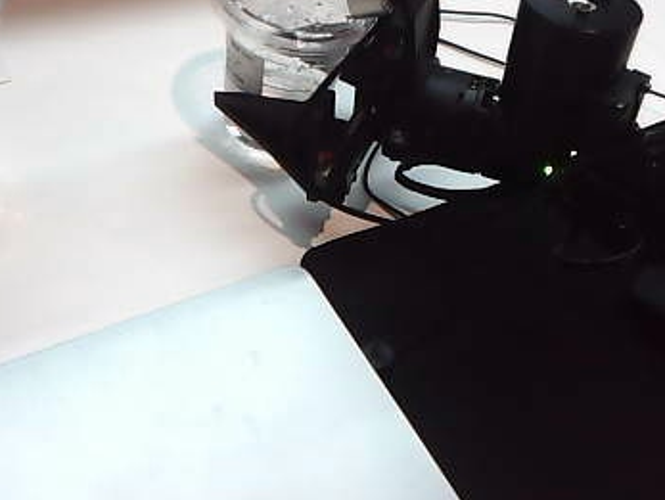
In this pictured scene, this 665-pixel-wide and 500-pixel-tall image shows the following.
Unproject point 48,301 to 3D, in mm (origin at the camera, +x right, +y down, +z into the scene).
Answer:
(-145, 26, 452)

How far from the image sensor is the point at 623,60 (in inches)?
16.73

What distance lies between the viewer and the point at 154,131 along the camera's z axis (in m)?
0.544

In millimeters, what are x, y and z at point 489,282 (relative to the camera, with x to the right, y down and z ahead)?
(93, 19, 515)

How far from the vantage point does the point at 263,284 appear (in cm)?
46.2

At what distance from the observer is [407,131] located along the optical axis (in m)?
0.487

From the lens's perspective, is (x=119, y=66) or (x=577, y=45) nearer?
(x=577, y=45)

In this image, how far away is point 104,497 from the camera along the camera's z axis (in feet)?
1.233

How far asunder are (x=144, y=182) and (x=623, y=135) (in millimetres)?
272

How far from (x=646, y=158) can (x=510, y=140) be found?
7.1cm

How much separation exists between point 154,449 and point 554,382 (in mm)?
218

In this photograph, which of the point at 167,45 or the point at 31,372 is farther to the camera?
the point at 167,45

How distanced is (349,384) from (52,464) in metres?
0.141

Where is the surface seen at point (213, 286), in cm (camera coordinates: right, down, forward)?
(-6.5, 2.0, 47.9)

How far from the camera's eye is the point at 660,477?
0.455 m

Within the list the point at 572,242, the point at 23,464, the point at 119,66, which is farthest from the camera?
the point at 119,66

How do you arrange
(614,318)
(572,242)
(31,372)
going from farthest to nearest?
(614,318), (572,242), (31,372)

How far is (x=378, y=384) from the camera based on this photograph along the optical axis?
1.443ft

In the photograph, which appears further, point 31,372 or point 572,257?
point 572,257

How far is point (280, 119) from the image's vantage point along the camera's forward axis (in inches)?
19.18

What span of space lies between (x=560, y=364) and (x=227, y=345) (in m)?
0.188

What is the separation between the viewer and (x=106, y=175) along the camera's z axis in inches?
20.19
